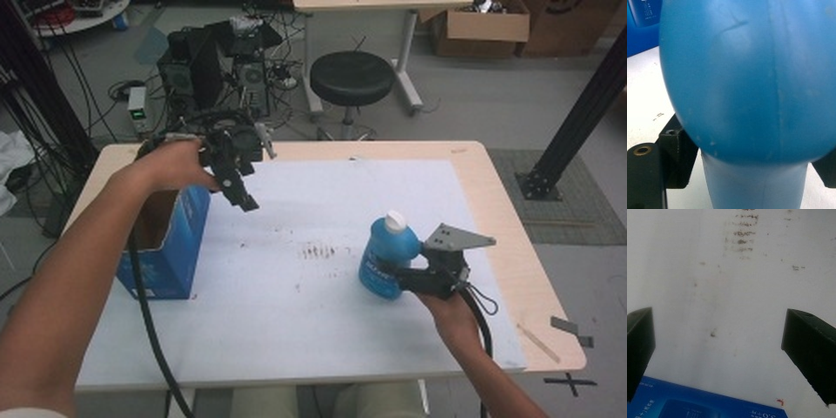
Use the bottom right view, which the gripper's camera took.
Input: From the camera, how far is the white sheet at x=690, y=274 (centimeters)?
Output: 26.3 centimeters.
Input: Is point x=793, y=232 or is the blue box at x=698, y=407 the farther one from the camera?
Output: Point x=793, y=232.
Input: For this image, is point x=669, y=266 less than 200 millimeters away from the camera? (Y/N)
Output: N.
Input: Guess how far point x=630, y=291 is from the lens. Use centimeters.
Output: 26.3 centimeters.
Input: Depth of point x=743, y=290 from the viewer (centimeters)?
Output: 26.7 centimeters.
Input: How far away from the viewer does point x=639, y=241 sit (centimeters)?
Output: 25.8 centimeters.
